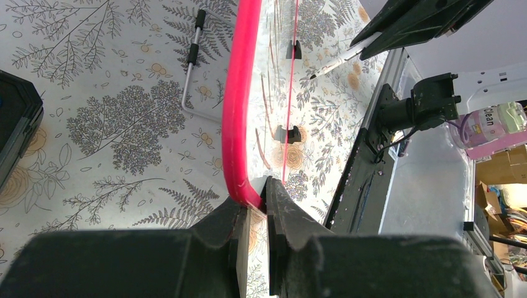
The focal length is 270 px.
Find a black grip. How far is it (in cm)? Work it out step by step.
Pixel: (194, 48)
Edges: (191, 63), (195, 43)
Size in the image = sqrt((195 - 191)**2 + (63 - 43)**2) = 20 px
Physical size ~ 2.7 cm
Depth = focal length * physical size / size in the image = 270 * 2.7 / 20 = 36.5 cm
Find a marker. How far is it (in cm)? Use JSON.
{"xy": [353, 51], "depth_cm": 26.6}
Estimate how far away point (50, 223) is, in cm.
22.2
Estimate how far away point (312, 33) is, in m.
0.51
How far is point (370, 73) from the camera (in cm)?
61.5
